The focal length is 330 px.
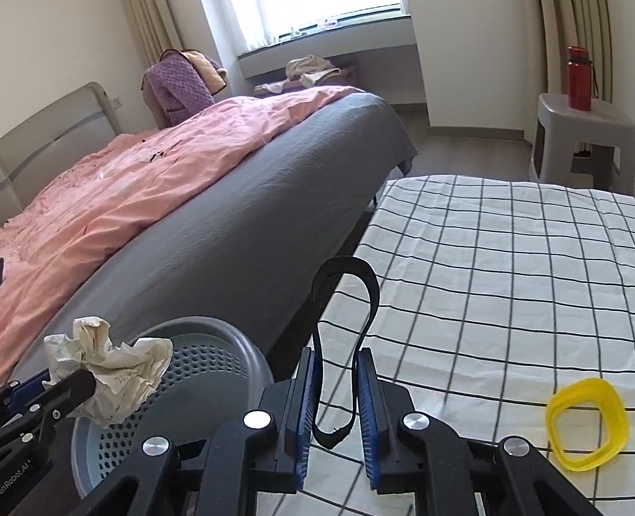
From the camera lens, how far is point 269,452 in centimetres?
6.8

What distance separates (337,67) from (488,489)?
2.421m

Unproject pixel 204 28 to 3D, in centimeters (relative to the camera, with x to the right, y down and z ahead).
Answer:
(-87.9, -175.2, 196.2)

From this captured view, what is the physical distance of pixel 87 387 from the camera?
0.480ft

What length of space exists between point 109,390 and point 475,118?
6.508 feet

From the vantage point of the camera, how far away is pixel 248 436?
0.226ft

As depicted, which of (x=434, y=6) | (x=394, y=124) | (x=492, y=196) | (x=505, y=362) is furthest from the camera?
(x=434, y=6)

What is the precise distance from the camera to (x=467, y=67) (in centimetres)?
143.2

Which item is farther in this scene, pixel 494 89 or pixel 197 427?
pixel 494 89

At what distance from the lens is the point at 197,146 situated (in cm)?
71.8

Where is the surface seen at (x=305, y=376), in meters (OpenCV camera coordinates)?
(-0.004, 0.037, 0.100)

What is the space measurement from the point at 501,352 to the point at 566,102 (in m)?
0.889

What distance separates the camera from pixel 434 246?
380 mm

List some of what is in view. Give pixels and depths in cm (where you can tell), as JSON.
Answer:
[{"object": "counter", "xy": [550, 281], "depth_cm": 28.7}, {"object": "yellow plastic ring", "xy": [585, 424]}]

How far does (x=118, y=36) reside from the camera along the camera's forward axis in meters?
1.908

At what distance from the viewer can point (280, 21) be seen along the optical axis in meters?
2.325

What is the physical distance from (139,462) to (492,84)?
1.948m

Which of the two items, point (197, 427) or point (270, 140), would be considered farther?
point (270, 140)
